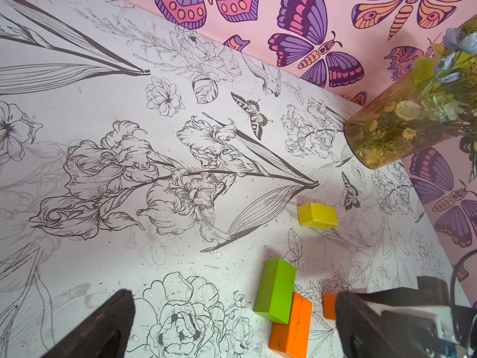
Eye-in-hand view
1. Is the yellow block positioned to the left or right of the gripper in this frame?
Right, no doubt.
2. Operator question: how far should I jog the arm left/right and up/down to center on the green brick at (273, 303)?
4.1cm to the right and 13.5cm down to line up with the green brick at (273, 303).
3. To line the hand up with the orange brick at (290, 335), how far left or right, and how far up or down?
The offset is 5.9cm to the right and 16.1cm down.
4. How far forward is the green brick at (273, 303), measured from the fingertips along where the gripper points?
9.5cm ahead.
